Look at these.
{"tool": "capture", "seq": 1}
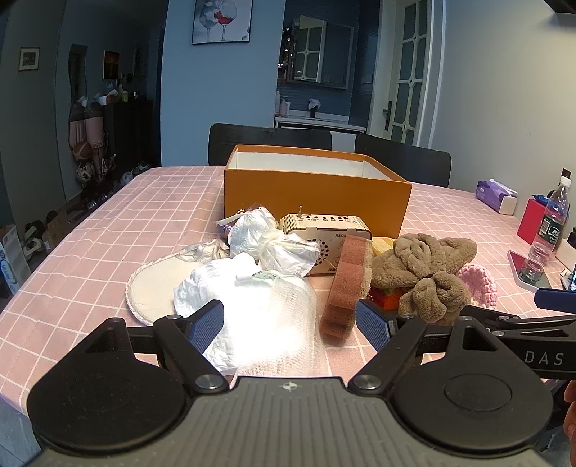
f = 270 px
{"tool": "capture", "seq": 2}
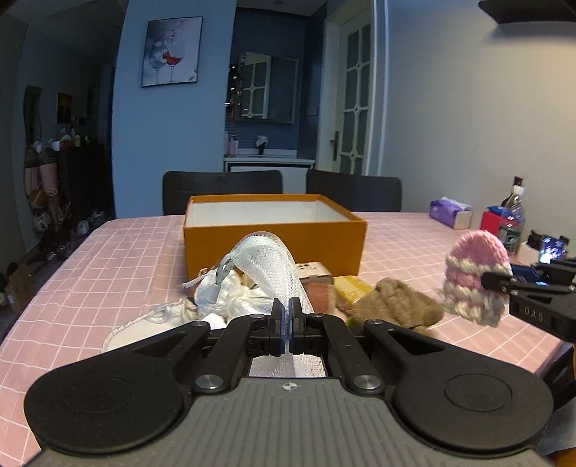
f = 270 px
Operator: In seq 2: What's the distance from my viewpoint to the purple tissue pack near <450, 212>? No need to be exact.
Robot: 0.87 m
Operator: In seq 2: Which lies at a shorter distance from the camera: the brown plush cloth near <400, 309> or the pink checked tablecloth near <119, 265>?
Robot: the brown plush cloth
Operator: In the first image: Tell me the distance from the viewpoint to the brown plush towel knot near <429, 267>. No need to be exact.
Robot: 0.27 m
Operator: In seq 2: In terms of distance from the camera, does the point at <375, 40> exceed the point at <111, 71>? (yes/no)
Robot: no
